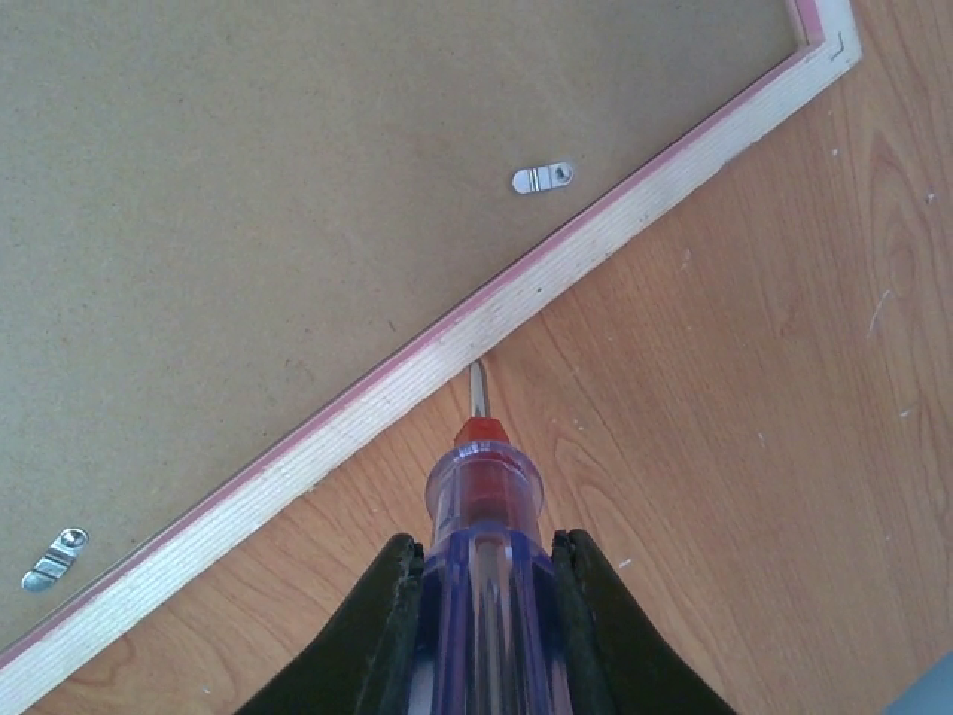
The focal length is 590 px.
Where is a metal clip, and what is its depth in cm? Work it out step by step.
Location: (70, 542)
Edges: (31, 590), (83, 529)
Size in the image = sqrt((83 - 31)^2 + (590 - 529)^2) = 80 px
Real size: about 2.5 cm
Distance = focal length * real size / size in the image = 590 * 2.5 / 80 = 18.4 cm
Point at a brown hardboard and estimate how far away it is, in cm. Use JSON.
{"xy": [253, 192], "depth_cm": 17.8}
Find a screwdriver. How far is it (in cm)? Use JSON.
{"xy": [487, 651], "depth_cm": 6.9}
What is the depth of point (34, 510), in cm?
17.8
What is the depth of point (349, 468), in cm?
21.1
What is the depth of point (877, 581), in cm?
34.2
